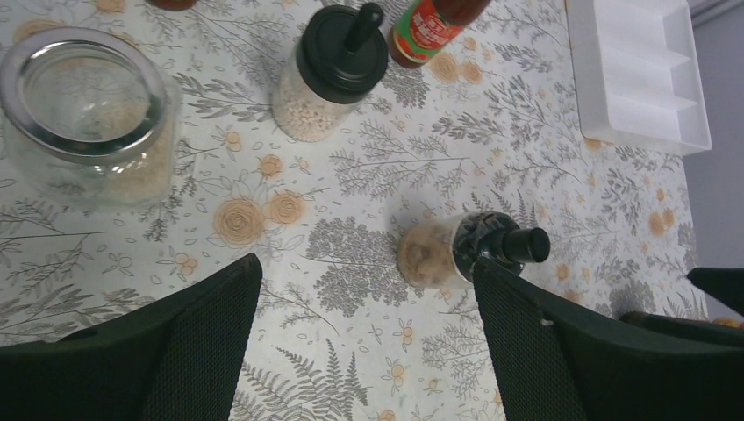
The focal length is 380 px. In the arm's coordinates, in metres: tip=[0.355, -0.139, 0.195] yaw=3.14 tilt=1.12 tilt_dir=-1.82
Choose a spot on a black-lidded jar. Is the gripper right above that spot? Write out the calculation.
Black-lidded jar: at (337, 63)
Where the gripper would land: (269, 275)
Gap right in the picture ≈ 0.015 m
Gap up in the picture ≈ 0.135 m
Picture right, in the arm's axes = (cos(yaw), sin(yaw)) = (cos(3.14), sin(3.14)) = (-1.000, 0.002)
Picture up, in the arm's axes = (-sin(yaw), cos(yaw)) = (-0.002, -1.000)
Move = gap right · picture right + gap up · picture up = 0.015 · (-1.000, 0.002) + 0.135 · (-0.002, -1.000) = (-0.015, -0.135) m
Target = tip + move = (0.355, -0.139) + (-0.015, -0.135) = (0.340, -0.274) m
Length of the move = √((-0.015)² + (-0.135)²) = 0.136 m
Lined up (within 0.02 m)? 0.136 ≥ 0.02, so no
